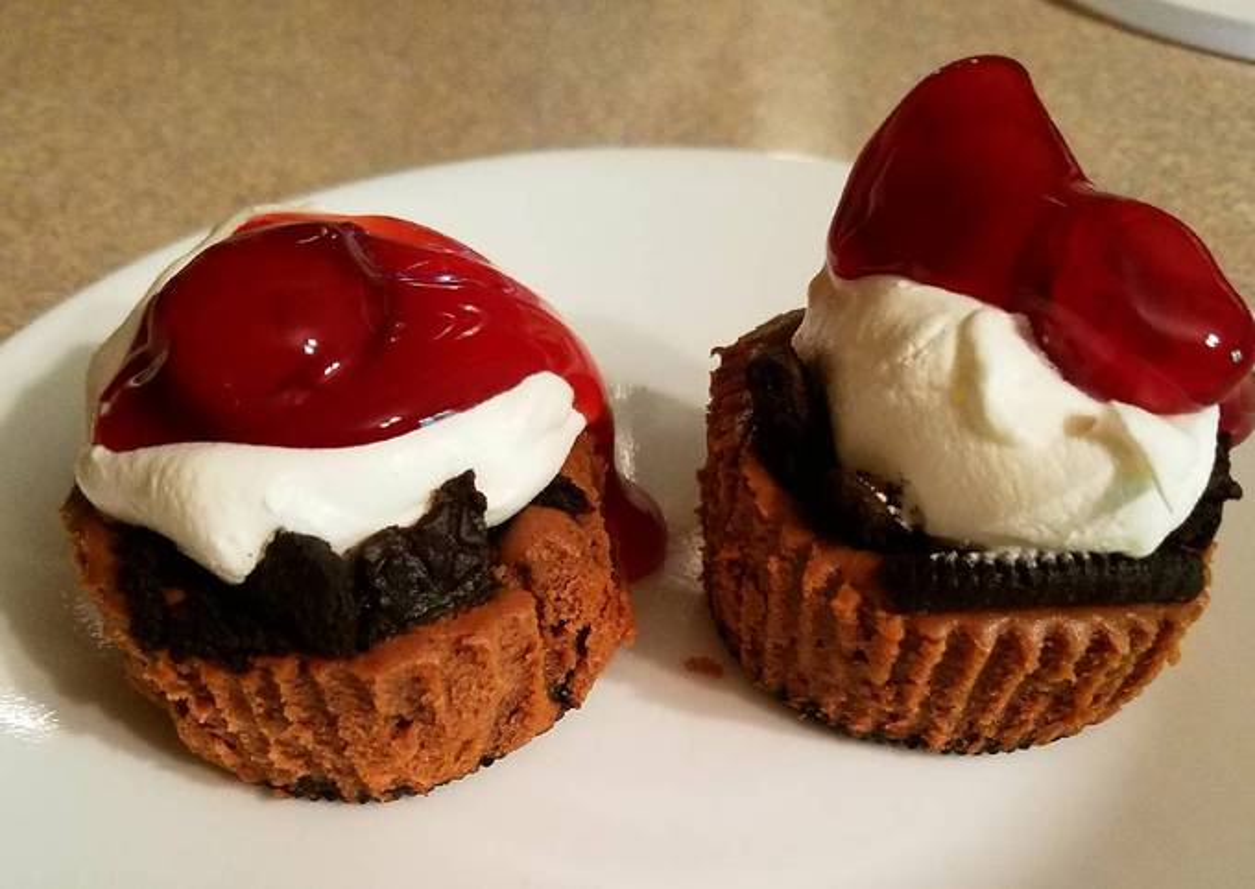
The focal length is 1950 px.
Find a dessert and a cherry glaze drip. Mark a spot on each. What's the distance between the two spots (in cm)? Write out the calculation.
Dessert: pixel (979, 439), depth ≈ 22.7 cm
Cherry glaze drip: pixel (349, 347), depth ≈ 23.1 cm
Difference in the image plane ≈ 7.5 cm
Depth difference = 23.1 - 22.7 = 0.4 cm
Total distance = √(difference in the image plane² + depth difference²) = √(7.5² + 0.4²) = 7.5 cm
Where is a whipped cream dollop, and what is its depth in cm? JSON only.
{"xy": [320, 480], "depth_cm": 22.5}
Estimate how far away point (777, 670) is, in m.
0.258
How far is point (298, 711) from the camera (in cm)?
23.5
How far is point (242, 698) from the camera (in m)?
0.235
